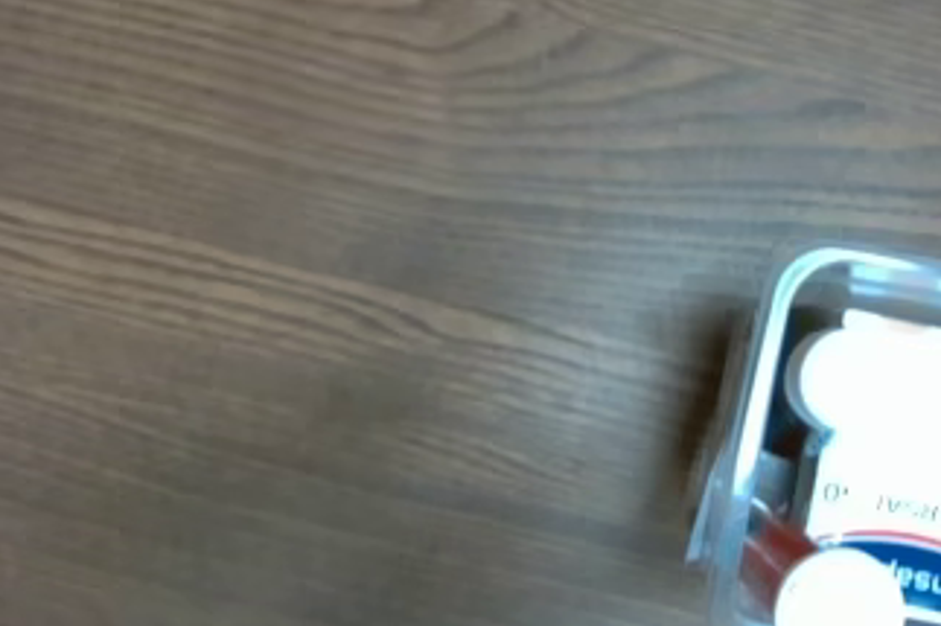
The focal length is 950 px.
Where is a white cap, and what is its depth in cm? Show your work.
Location: (840, 612)
Edge pixels: (776, 615), (904, 615)
Size in pixels = 904 - 776 = 128 px
Real size: about 3.3 cm
Depth = focal length * real size / size in pixels = 950 * 3.3 / 128 = 24.5 cm
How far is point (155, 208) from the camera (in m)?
0.370
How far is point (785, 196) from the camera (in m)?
0.387
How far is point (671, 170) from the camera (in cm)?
38.5
